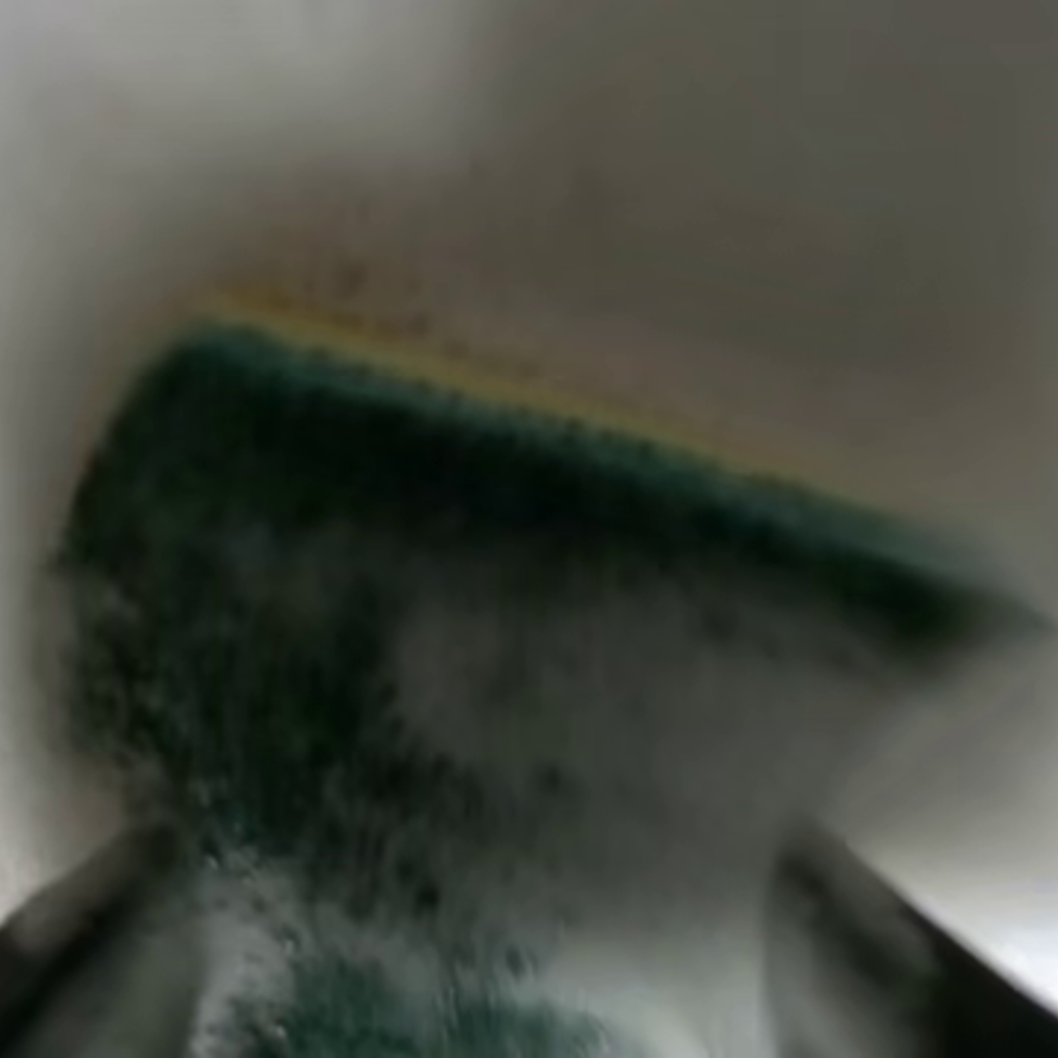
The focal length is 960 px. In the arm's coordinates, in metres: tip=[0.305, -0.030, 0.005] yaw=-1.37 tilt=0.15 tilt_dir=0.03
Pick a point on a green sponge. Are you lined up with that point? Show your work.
Green sponge: pixel (501, 677)
Where the gripper would land: (465, 869)
Offset right in the image ≈ 0.003 m
Offset up in the image ≈ 0.024 m
Image right, in the arm's axes = (cos(yaw), sin(yaw)) = (cos(-1.37), sin(-1.37)) = (0.199, -0.980)
Image up, in the arm's axes = (-sin(yaw), cos(yaw)) = (0.980, 0.199)
Move = offset right × image right + offset up × image up = 0.003 × (0.199, -0.980) + 0.024 × (0.980, 0.199) = (0.024, 0.002) m
Target = tip + move = (0.305, -0.030) + (0.024, 0.002) = (0.329, -0.028) m
Length of the move = √(0.024² + 0.002²) = 0.024 m
Lined up (within 0.02 m)? 0.024 ≥ 0.02, so no
